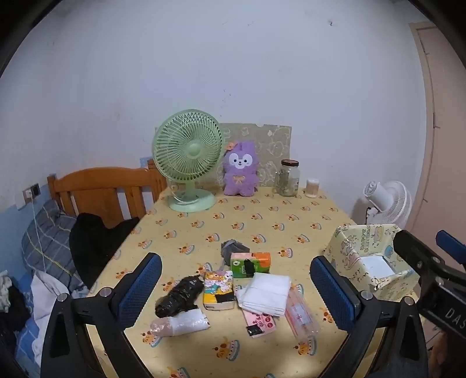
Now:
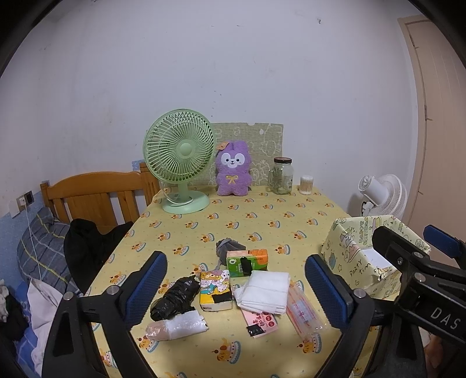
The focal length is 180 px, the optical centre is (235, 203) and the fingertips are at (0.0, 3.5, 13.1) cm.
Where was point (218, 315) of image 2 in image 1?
[219, 314]
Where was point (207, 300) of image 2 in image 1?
[210, 299]
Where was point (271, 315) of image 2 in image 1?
[271, 317]
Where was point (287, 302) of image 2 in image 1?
[287, 305]
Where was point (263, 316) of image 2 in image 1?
[262, 317]
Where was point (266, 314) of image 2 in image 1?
[265, 316]
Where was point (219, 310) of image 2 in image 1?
[221, 310]
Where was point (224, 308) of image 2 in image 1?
[226, 308]
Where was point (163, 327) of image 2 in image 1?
[167, 323]
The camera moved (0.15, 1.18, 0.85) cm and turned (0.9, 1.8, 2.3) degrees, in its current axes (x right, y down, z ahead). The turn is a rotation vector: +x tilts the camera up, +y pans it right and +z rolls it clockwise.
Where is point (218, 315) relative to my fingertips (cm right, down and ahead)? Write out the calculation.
In image 1: (219, 314)
Lens distortion: too large to triangulate
Depth by eye ≈ 24.0 cm
Right of the camera ≈ -2.7 cm
Down from the camera ≈ 17.6 cm
Offset = (right, down, depth) - fingertips = (-2.7, 17.6, 24.0) - (0.0, 3.5, 13.1) = (-2.7, 14.1, 10.9) cm
Is that point where the fingertips would close? no
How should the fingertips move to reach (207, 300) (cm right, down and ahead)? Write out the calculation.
In image 1: (210, 299)
Lens distortion: too large to triangulate
Depth by eye ≈ 24.4 cm
Right of the camera ≈ -4.2 cm
Down from the camera ≈ 14.9 cm
Offset = (right, down, depth) - fingertips = (-4.2, 14.9, 24.4) - (0.0, 3.5, 13.1) = (-4.2, 11.4, 11.3) cm
Is that point where the fingertips would close? no
